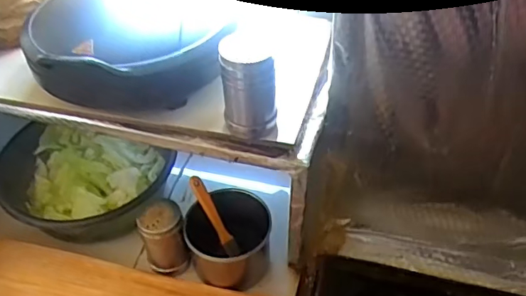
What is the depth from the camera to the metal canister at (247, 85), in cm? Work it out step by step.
Opposite edges: (242, 31), (252, 139)
Real span across the line of sight ≈ 12.9 cm
Span in pixels = √((252 − 242)² + (139 − 31)²) = 108 px
Focal length ≈ 520 px
Distance from the camera = focal length × real span ÷ span in pixels = 520 × 12.9 ÷ 108 = 62.1 cm
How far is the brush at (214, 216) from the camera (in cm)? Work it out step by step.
Opposite edges: (191, 176), (235, 256)
Real span across the line of sight ≈ 13.2 cm
Span in pixels = √((235 − 191)² + (256 − 176)²) = 91 px
Distance from the camera = focal length × real span ÷ span in pixels = 520 × 13.2 ÷ 91 = 75.4 cm
